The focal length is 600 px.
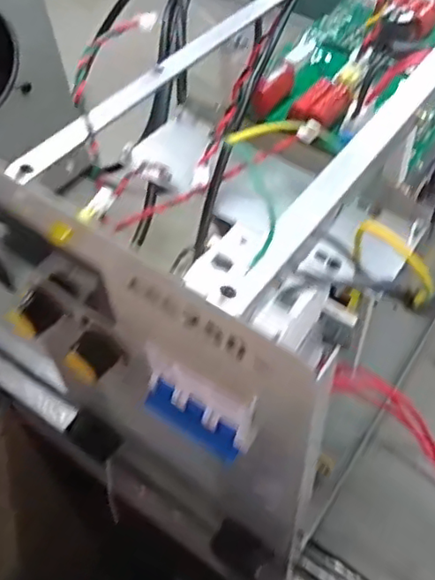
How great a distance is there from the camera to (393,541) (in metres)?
0.466

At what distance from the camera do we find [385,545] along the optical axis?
46.5 centimetres

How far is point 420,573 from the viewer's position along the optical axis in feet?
1.488

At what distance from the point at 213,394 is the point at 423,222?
0.151 meters

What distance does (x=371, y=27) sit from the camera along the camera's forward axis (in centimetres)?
34.8

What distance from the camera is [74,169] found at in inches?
27.08

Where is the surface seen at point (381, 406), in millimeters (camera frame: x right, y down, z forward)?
(134, 92, 485)

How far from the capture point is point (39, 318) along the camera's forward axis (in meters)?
0.334

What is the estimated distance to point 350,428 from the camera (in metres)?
0.491

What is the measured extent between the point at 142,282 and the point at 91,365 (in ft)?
0.285

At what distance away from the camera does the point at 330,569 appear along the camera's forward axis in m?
0.458

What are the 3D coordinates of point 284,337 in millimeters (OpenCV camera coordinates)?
(28, 18, 247)

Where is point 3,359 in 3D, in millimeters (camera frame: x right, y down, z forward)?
(-191, 59, 598)

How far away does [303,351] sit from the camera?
287mm
